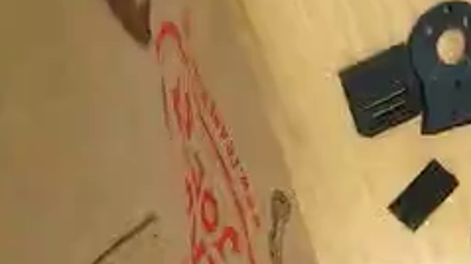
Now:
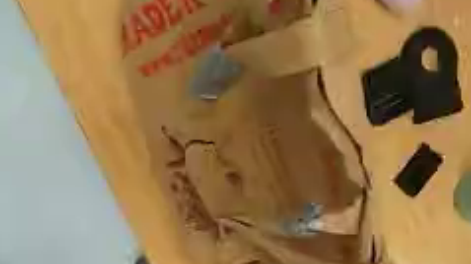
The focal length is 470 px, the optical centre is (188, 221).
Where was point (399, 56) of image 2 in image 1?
[405, 41]
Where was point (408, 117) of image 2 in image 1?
[415, 125]
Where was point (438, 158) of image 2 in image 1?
[452, 181]
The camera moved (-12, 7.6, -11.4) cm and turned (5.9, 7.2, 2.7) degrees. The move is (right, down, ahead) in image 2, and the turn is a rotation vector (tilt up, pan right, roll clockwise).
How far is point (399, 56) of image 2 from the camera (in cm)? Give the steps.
Same point in image 1: (405, 41)
Lens distortion: small
With the camera's turn undone = (405, 41) rotated by (-5.9, -7.2, -2.7) degrees = (324, 94)
Shift in x = 324 − 399 = -75 px
Pixels from centre = 324 − 188 = 136 px
Depth = (focal length × move right − pixels from centre × move ahead) ÷ shift = (470 × (-12) − 136 × (-11.4)) ÷ (-75) = (-5640 − (-1550.4)) ÷ (-75) = -4089.6 ÷ (-75) = 54.5 cm
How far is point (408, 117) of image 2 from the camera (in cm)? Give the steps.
Same point in image 1: (415, 125)
Lens distortion: small
With the camera's turn undone = (415, 125) rotated by (-5.9, -7.2, -2.7) degrees = (340, 170)
Shift in x = 340 − 408 = -68 px
Pixels from centre = 340 − 188 = 152 px
Depth = (focal length × move right − pixels from centre × move ahead) ÷ shift = (470 × (-12) − 152 × (-11.4)) ÷ (-68) = (-5640 − (-1732.8)) ÷ (-68) = -3907.2 ÷ (-68) = 57.5 cm
